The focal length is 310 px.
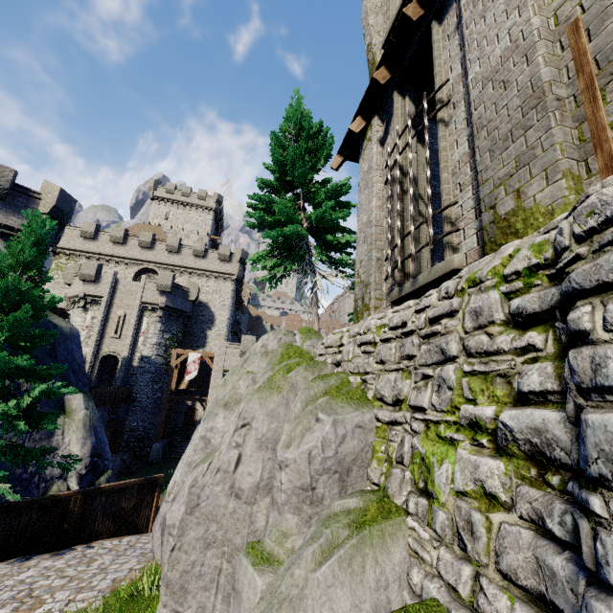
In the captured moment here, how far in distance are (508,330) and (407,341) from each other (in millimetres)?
1690

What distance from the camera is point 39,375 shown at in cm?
1038

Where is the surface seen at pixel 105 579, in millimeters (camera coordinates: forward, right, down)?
(6395, -4186, 5705)

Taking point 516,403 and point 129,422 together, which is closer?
point 516,403

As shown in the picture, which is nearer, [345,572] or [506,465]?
[506,465]

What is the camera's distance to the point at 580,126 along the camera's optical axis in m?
2.82

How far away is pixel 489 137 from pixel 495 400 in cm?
309

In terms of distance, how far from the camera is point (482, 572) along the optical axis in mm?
2100

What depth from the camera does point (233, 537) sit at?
14.5ft

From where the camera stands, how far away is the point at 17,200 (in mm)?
17234

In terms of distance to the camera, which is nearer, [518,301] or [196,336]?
[518,301]

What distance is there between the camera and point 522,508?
6.50 ft

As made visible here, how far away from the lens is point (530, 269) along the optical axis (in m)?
2.50

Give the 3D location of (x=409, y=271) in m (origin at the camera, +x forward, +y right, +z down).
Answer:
(5.59, 1.88, -0.64)

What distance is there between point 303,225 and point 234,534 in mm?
11753

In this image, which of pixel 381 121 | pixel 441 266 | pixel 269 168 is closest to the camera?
pixel 441 266

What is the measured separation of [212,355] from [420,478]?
94.8ft

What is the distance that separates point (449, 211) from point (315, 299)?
8638 millimetres

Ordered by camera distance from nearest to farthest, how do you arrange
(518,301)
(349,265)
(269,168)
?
(518,301) → (349,265) → (269,168)

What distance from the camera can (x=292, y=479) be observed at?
13.1 ft

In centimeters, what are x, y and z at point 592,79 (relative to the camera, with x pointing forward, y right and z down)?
(276, 258, -205)

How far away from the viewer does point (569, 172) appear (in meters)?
2.70

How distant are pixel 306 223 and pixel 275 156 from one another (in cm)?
326
